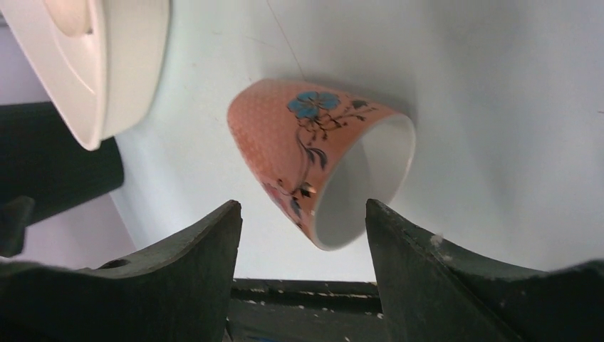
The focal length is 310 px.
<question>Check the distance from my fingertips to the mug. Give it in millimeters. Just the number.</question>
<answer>35</answer>
